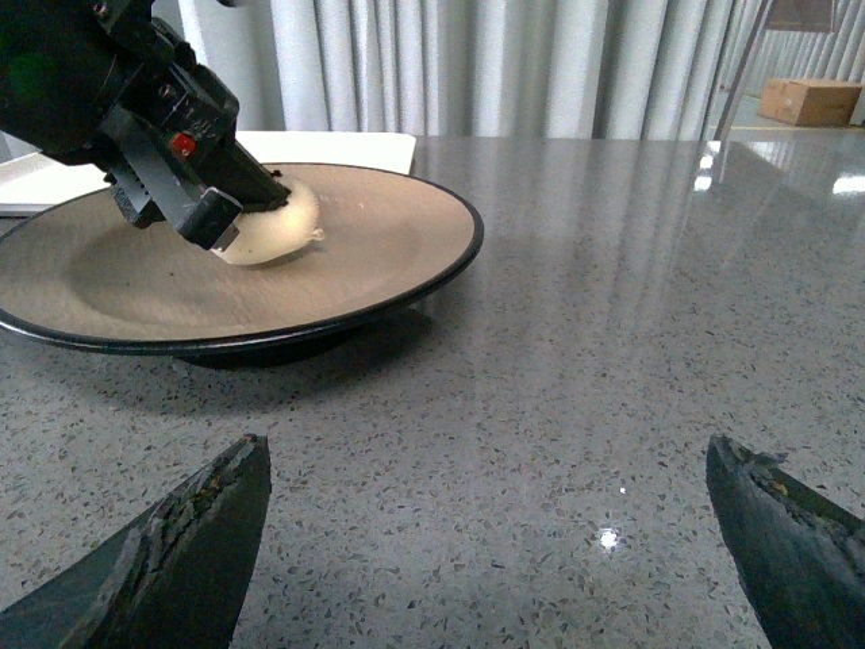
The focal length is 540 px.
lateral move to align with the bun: Left 9 cm
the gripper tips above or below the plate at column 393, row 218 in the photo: Below
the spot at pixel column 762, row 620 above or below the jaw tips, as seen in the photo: Below
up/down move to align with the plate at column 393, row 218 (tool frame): Down 3 cm
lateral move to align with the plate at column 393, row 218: Left 3 cm
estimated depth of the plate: 32 cm
